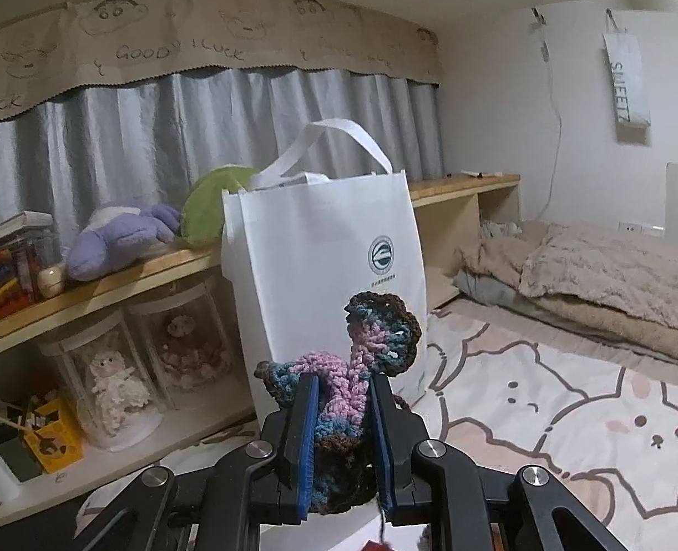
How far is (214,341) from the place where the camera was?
0.60m

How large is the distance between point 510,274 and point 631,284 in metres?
0.32

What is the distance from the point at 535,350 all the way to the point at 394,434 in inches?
26.12

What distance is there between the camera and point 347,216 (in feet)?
1.15

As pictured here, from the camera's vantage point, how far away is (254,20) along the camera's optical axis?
0.70m

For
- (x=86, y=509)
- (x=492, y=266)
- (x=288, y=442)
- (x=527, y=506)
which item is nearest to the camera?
(x=527, y=506)

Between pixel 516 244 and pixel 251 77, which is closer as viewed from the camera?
pixel 251 77

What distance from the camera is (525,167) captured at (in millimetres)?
1061

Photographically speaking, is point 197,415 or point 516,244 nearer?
point 197,415

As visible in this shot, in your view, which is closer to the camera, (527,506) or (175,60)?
(527,506)

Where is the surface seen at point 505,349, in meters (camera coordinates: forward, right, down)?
(0.637, 0.344, 0.149)

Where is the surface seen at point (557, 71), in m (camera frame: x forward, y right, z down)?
(0.821, 0.720, -0.698)

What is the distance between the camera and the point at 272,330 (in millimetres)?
341

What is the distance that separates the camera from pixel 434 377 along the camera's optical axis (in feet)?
1.96

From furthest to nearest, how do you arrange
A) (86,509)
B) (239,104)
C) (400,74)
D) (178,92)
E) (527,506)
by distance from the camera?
(400,74), (239,104), (178,92), (86,509), (527,506)

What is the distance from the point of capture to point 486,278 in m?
0.83

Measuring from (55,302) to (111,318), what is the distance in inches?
5.16

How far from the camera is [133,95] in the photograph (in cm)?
59.4

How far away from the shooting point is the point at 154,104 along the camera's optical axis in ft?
2.09

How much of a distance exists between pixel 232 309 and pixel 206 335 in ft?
0.26

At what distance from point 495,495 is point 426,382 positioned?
1.831 feet

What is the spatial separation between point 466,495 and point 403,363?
0.234 feet

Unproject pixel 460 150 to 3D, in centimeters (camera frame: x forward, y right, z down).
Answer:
(124.7, 48.3, -50.7)
